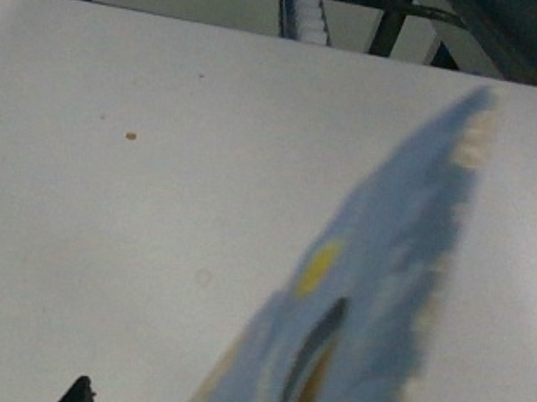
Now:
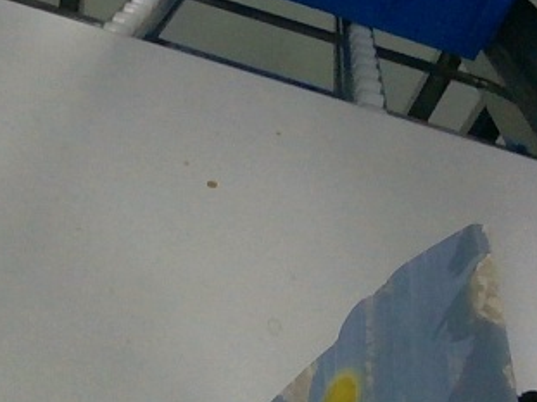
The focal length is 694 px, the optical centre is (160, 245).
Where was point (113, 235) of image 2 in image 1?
[25, 201]
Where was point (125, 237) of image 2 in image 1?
[38, 201]
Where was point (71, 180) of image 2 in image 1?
out of view
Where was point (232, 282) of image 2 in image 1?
[157, 236]
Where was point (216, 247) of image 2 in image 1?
[139, 201]
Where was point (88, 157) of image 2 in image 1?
out of view
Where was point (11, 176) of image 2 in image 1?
out of view
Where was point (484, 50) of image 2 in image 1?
out of view
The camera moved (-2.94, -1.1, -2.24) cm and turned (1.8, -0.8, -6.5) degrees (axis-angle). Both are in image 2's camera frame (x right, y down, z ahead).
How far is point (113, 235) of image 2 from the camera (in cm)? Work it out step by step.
Same point in image 1: (25, 201)
Lens distortion: small
Without the rotation = (25, 201) rotated by (-1.8, 0.8, 6.5) degrees = (40, 209)
Disparity in x = 40 - 113 = -73 px
Pixels from centre = 40 - 160 = -120 px
Depth = (focal length × move right - pixels from centre × move ahead) / disparity = (694 × (-2.94) - (-120) × (-2.24)) / (-73) = (-2040.36 - 268.8) / (-73) = -2309.16 / (-73) = 31.6 cm
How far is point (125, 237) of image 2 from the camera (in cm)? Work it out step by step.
Same point in image 1: (38, 201)
Lens distortion: small
Without the rotation = (38, 201) rotated by (-1.8, 0.8, 6.5) degrees = (53, 210)
Disparity in x = 53 - 125 = -72 px
Pixels from centre = 53 - 160 = -107 px
Depth = (focal length × move right - pixels from centre × move ahead) / disparity = (694 × (-2.94) - (-107) × (-2.24)) / (-72) = (-2040.36 - 239.68) / (-72) = -2280.04 / (-72) = 31.7 cm
